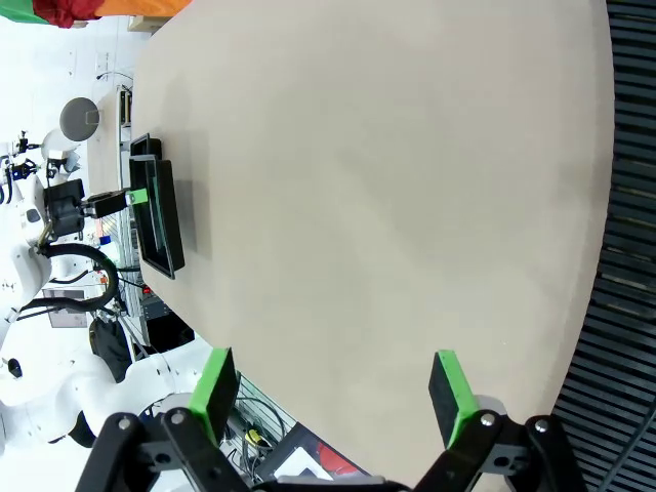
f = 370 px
### Depth reading at the spot at pixel (311, 246)? No need to be exact.
Roughly 14in.

### Depth reading at the spot at pixel (69, 377)? No need to be exact.
Roughly 26in.

### Depth reading at the spot at pixel (259, 241)? No need to be exact.
Roughly 17in.

### Depth reading at the spot at pixel (345, 233)? No need to be exact.
Roughly 13in.

### Depth reading at the spot at pixel (278, 454)? No need to be exact.
Roughly 25in.

### Depth reading at the spot at pixel (81, 293)? No need to be exact.
Roughly 89in.

### How far is the spot at pixel (262, 367) from where the picture was taken? No need to be exact.
Roughly 19in.

### Measure the spot at pixel (262, 367) to the spot at pixel (81, 293), straight line. No need to be exact.
Roughly 98in.

